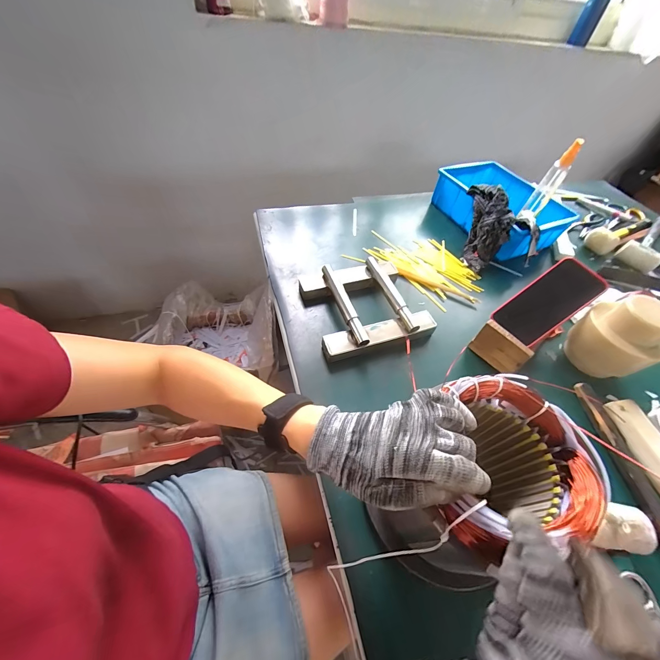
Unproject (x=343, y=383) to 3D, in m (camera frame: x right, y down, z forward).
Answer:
(0.022, 0.083, 0.456)

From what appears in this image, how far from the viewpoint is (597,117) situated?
127.2cm

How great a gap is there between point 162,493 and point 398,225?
96.9cm

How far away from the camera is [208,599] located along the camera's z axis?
411 millimetres

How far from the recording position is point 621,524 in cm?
32.2

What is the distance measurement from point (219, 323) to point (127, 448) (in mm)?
570

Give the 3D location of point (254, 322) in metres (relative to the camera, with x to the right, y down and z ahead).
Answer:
(-0.243, -0.023, 0.943)

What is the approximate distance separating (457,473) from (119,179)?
1417 millimetres

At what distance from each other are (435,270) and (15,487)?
0.66 m

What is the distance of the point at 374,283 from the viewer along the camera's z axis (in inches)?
22.26

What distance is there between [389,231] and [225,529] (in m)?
0.95

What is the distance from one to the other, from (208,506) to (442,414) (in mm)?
436

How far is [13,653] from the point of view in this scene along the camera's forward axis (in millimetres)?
174

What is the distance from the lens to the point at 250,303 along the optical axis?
110.9 cm

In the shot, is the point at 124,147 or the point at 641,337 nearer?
the point at 641,337

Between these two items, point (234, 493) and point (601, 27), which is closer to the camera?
point (234, 493)

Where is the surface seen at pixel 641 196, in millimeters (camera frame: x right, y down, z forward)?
(1387, -595, 1307)

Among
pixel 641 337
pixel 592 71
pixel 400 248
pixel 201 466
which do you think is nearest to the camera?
pixel 641 337

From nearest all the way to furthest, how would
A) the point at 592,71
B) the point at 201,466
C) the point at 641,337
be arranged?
the point at 641,337, the point at 201,466, the point at 592,71

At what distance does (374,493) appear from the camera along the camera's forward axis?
0.21 metres

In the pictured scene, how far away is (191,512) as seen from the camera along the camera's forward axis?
0.46 m

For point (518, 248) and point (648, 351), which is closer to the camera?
point (648, 351)

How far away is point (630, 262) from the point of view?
0.69 meters
